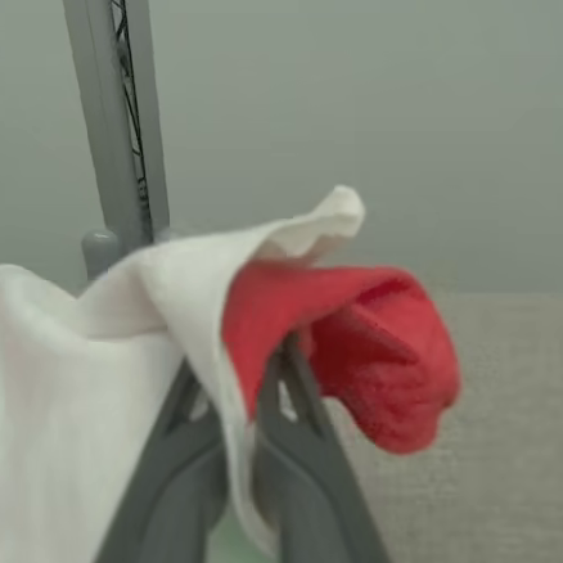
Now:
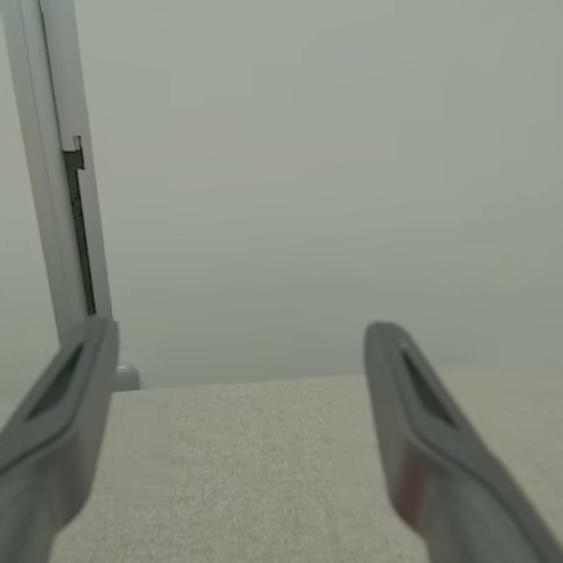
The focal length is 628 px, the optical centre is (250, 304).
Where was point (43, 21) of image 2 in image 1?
out of view
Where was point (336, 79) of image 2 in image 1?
out of view
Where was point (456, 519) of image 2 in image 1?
on the gripper
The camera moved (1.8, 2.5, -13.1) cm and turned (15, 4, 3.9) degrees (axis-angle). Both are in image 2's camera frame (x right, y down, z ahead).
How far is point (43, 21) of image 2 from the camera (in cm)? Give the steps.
Same point in image 1: out of view, so can't triangulate
Depth by eye ≈ 59.2 cm
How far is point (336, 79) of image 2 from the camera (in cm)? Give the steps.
Same point in image 1: out of view, so can't triangulate
Depth by eye ≈ 61.3 cm
